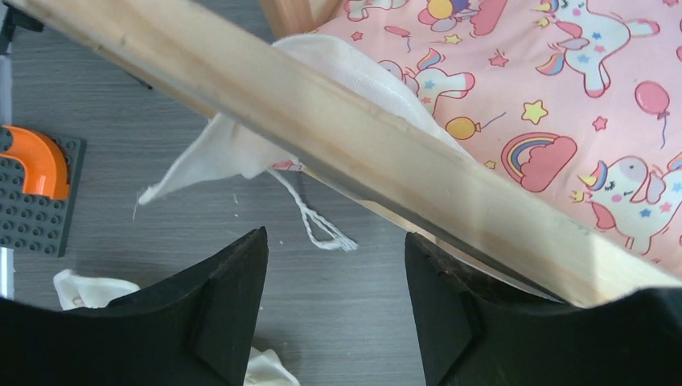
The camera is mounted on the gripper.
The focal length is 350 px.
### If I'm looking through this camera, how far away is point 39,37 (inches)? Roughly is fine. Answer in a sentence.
From where the picture was taken, point 39,37 is about 15 in away.

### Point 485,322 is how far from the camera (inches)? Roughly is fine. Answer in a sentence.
The distance between the lens and point 485,322 is 3 in.

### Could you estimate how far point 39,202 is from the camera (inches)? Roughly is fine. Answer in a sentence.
The estimated depth of point 39,202 from the camera is 14 in.

